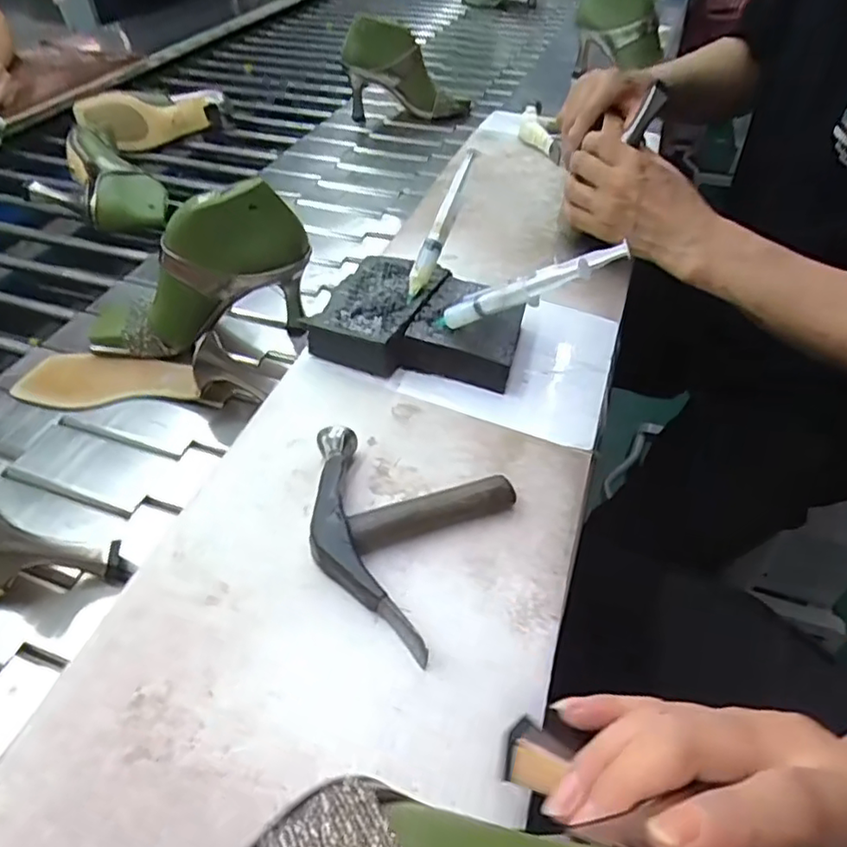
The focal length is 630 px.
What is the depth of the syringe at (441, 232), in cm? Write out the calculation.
Opposite edges: (474, 149), (410, 299)
Real size ≈ 13.9 cm
Size in the image = √((474 - 410)² + (299 - 149)²) = 163 px
Distance from the camera = focal length × real size / size in the image = 630 × 13.9 / 163 = 53.7 cm
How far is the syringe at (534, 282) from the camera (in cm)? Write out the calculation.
Opposite edges: (437, 321), (630, 251)
Real size ≈ 14.8 cm
Size in the image = √((630 - 437)² + (321 - 251)²) = 205 px
Distance from the camera = focal length × real size / size in the image = 630 × 14.8 / 205 = 45.5 cm
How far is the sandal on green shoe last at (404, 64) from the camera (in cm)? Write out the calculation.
Opposite edges: (352, 102), (471, 102)
Real size ≈ 19.4 cm
Size in the image = 471 - 352 = 119 px
Distance from the camera = focal length × real size / size in the image = 630 × 19.4 / 119 = 102.7 cm
